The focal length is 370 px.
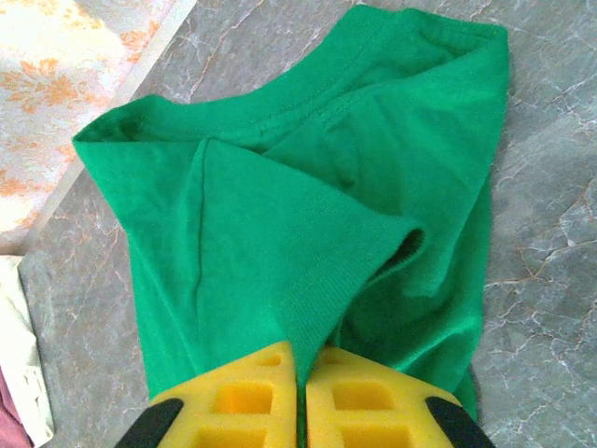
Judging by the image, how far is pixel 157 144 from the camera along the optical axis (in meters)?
0.212

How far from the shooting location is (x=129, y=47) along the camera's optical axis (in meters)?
0.277

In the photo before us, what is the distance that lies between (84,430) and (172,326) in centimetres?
24.3

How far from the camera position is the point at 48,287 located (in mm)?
384

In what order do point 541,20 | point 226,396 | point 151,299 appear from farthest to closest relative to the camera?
point 151,299
point 541,20
point 226,396

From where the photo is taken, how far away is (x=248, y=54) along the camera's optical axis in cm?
20.2

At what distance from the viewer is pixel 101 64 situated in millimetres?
282

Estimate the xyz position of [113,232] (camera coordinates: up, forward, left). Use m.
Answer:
(-0.010, 0.299, 0.156)

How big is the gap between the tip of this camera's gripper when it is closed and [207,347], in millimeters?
126

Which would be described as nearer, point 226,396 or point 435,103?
point 226,396

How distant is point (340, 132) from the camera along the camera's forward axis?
0.168 m

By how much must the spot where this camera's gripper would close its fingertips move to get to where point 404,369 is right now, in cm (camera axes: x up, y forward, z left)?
(-2.3, 5.0, -4.0)

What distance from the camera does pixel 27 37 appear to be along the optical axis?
24.0 centimetres

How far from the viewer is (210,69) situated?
22.0 cm

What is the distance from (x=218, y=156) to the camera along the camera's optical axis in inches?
8.06

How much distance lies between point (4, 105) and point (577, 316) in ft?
1.243

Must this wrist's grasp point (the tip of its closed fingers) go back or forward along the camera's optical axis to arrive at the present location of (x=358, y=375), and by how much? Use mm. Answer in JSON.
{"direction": "back", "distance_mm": 22}

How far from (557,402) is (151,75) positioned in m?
0.288

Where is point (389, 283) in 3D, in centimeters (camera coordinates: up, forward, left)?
(-2.5, 14.5, -3.5)

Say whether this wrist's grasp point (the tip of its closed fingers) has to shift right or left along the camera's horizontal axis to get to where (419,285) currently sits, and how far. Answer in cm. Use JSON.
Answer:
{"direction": "right", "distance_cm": 4.5}

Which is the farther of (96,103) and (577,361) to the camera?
(96,103)

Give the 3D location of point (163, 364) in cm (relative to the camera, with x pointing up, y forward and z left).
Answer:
(-9.1, 23.1, 8.8)

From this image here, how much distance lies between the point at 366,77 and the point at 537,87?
0.219 ft

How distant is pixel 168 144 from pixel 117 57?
126 millimetres

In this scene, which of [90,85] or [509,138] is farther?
[90,85]

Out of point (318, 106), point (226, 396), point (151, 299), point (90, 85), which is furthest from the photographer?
point (90, 85)

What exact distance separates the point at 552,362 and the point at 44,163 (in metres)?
0.420
